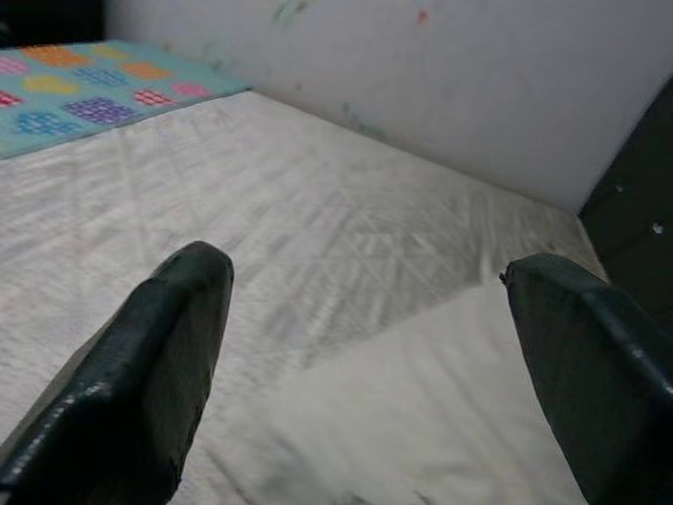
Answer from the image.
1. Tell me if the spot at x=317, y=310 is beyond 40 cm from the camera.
Yes.
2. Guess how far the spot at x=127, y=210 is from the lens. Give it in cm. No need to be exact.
72 cm.
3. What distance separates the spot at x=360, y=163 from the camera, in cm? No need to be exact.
119 cm.
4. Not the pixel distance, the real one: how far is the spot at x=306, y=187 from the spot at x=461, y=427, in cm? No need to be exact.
70 cm.
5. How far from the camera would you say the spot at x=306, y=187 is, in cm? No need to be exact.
97 cm.
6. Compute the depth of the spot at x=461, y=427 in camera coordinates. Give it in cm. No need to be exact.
37 cm.
